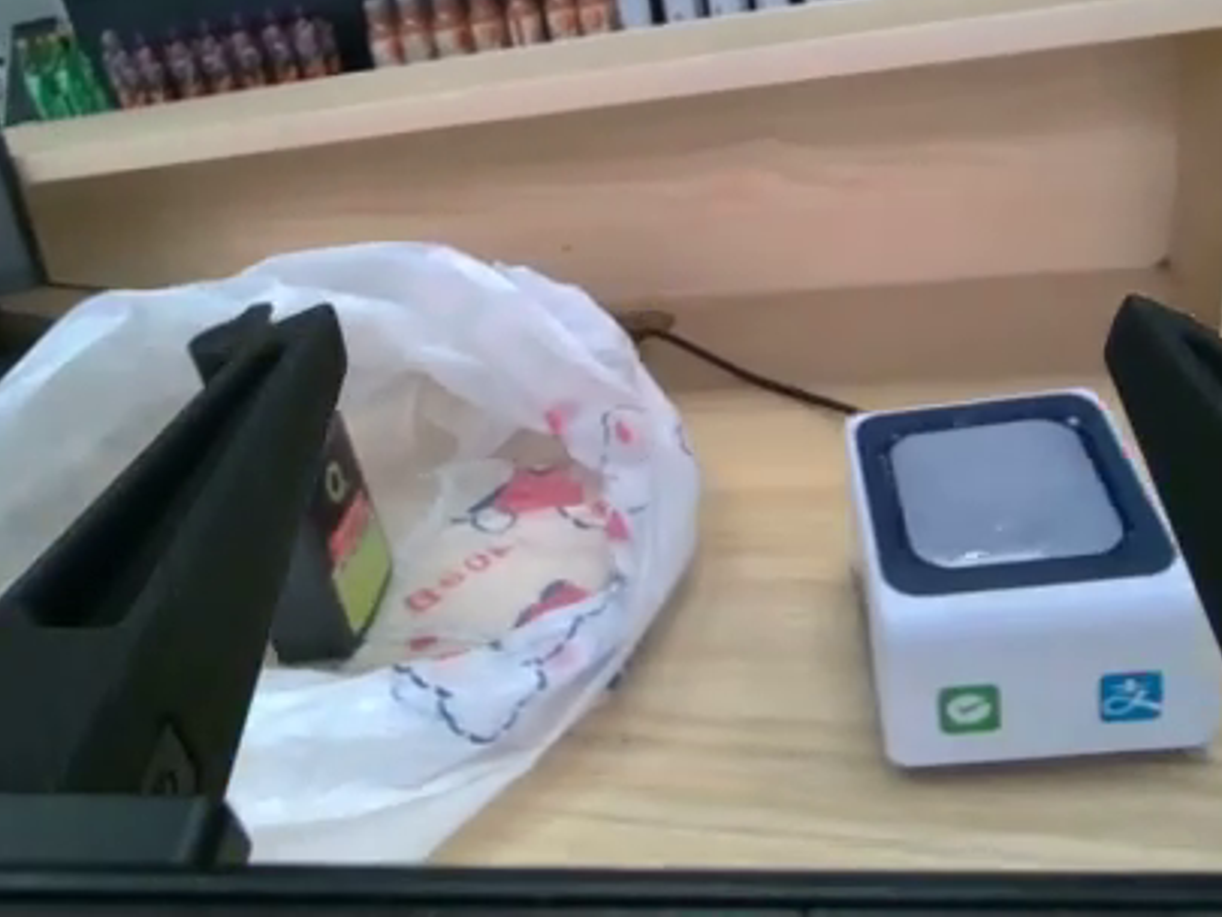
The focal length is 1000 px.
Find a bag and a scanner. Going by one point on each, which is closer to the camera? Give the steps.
Bag: pixel (517, 559), depth ≈ 44.5 cm
Scanner: pixel (1024, 571), depth ≈ 29.4 cm
Compare the depths: 29.4 < 44.5
Closer: scanner
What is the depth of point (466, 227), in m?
0.683
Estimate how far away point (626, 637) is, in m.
0.346
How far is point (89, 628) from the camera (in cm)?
8.2
